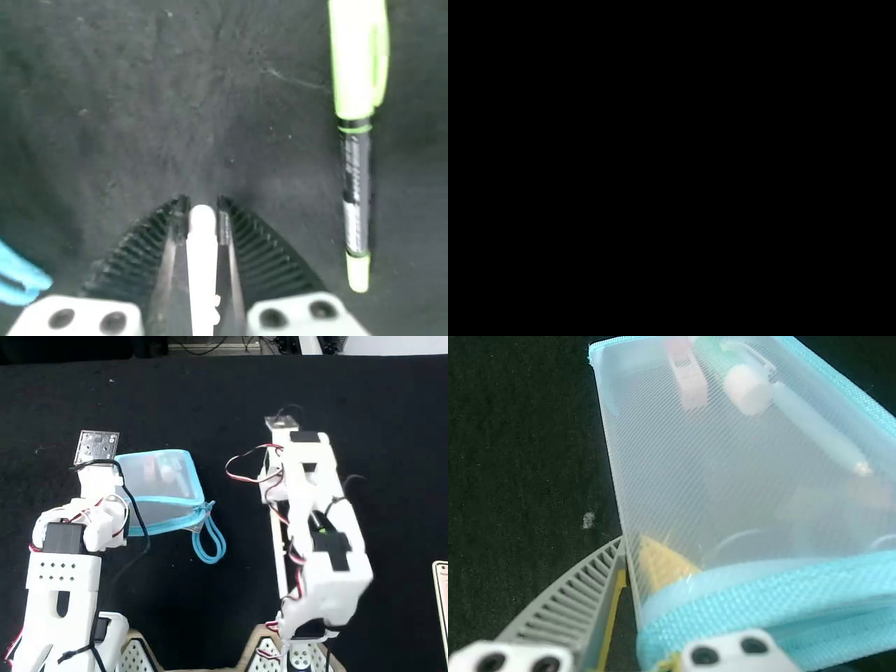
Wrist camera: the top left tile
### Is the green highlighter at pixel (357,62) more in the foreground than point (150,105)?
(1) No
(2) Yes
2

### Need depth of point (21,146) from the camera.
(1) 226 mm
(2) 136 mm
2

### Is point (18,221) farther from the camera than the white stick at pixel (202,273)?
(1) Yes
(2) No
1

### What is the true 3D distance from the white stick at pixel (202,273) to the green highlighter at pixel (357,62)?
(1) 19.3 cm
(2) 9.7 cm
2

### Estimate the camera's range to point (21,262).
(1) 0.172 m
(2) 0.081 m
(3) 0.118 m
1

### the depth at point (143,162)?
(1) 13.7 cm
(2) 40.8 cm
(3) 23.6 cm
1

